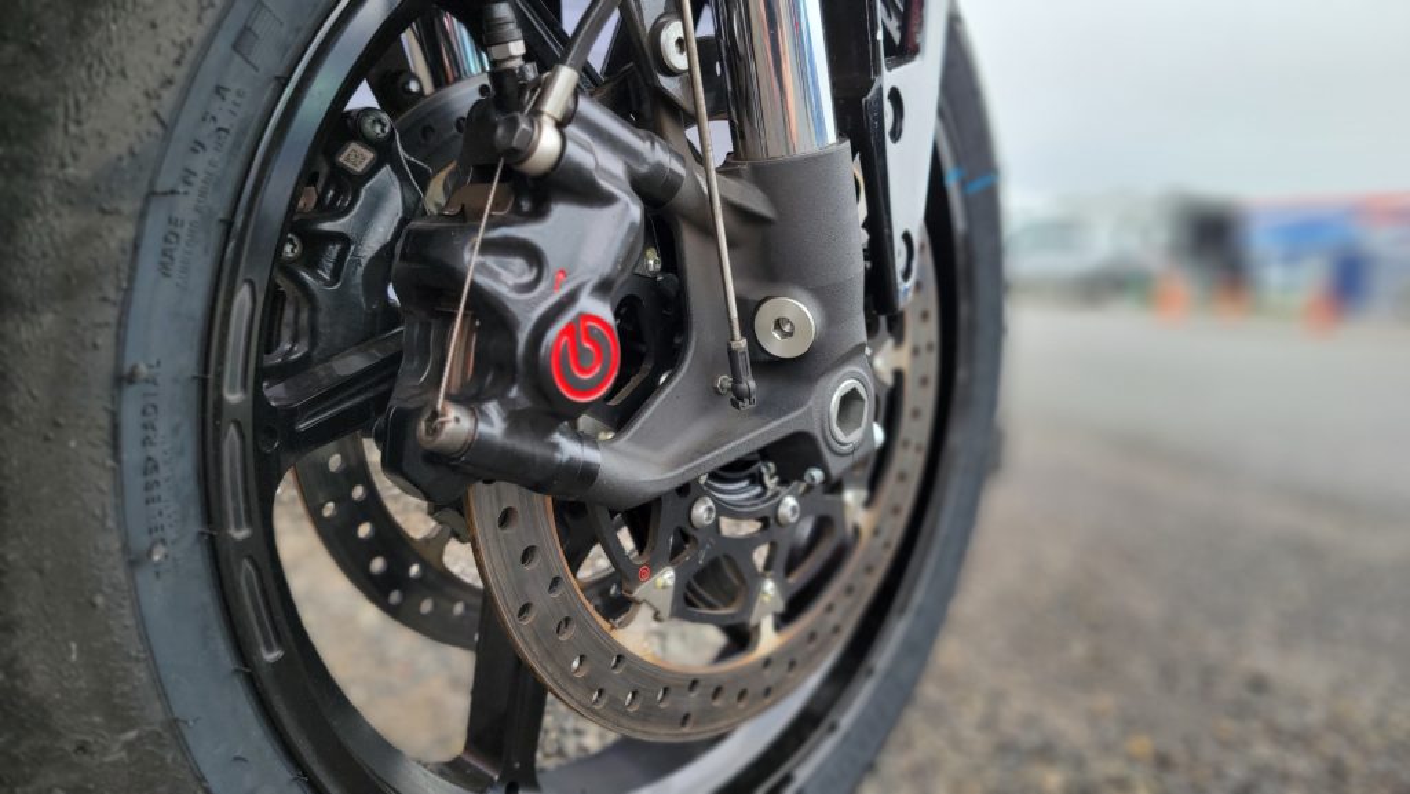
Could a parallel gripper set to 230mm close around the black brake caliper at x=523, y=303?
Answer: Yep
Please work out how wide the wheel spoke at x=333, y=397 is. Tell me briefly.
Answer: It measures about 33mm.
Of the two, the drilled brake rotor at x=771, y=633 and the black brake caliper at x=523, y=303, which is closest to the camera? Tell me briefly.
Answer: Closer: the black brake caliper
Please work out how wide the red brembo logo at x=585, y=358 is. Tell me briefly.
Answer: About 27mm, judging by the image.
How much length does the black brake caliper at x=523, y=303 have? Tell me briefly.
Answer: That's around 168mm.
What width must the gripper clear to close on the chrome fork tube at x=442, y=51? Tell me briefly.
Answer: It measures about 38mm.
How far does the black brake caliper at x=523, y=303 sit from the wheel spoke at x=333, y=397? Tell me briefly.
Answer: approx 103mm
